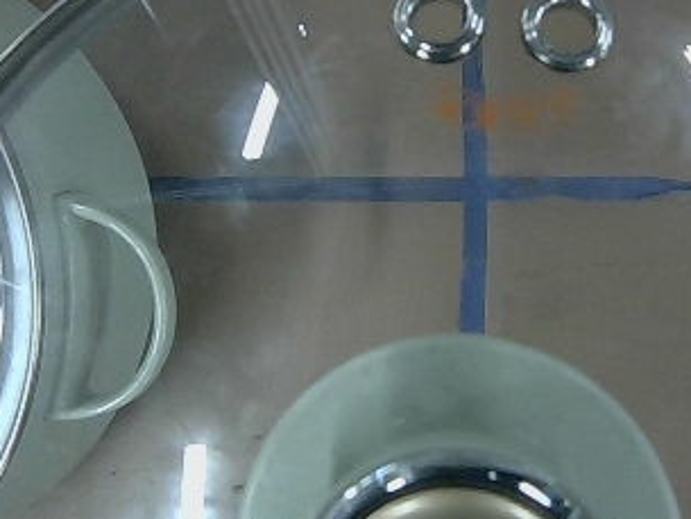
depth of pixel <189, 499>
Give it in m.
That's 0.462m.

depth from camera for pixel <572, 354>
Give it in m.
It's about 0.443m away.

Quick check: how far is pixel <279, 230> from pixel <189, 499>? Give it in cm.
Close to 12.3cm.

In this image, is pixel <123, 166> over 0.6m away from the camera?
nope

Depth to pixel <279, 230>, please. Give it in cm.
I'd estimate 44.9cm.

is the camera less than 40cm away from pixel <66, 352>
yep

